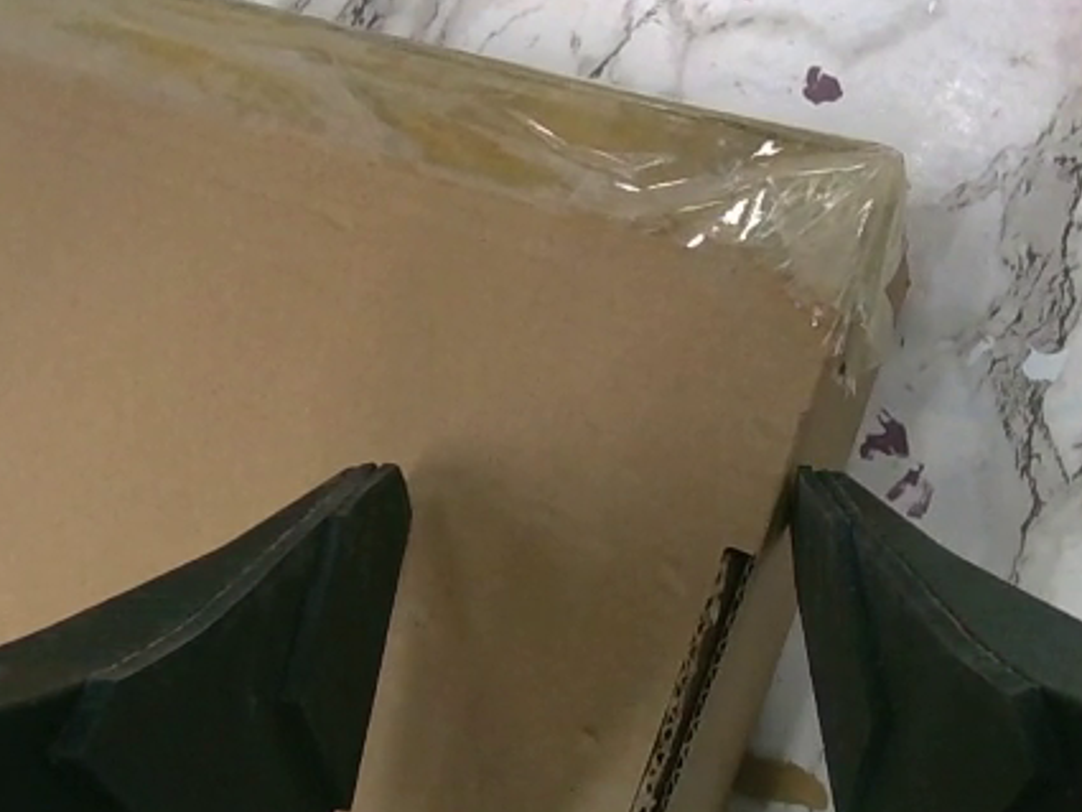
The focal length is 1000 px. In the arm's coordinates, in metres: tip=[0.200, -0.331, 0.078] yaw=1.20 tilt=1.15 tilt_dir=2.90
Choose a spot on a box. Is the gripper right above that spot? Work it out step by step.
Box: at (169, 248)
Spot straight below the gripper: (599, 497)
Offset right in the image ≈ -0.080 m
Offset up in the image ≈ 0.047 m
Image right, in the arm's axes = (cos(yaw), sin(yaw)) = (cos(1.20), sin(1.20)) = (0.362, 0.932)
Image up, in the arm's axes = (-sin(yaw), cos(yaw)) = (-0.932, 0.362)
Move = offset right × image right + offset up × image up = -0.080 × (0.362, 0.932) + 0.047 × (-0.932, 0.362) = (-0.073, -0.058) m
New position = tip + move = (0.200, -0.331) + (-0.073, -0.058) = (0.127, -0.389) m
Length of the move = √((-0.073)² + (-0.058)²) = 0.093 m
Lined up (within 0.02 m)? 0.093 ≥ 0.02, so no
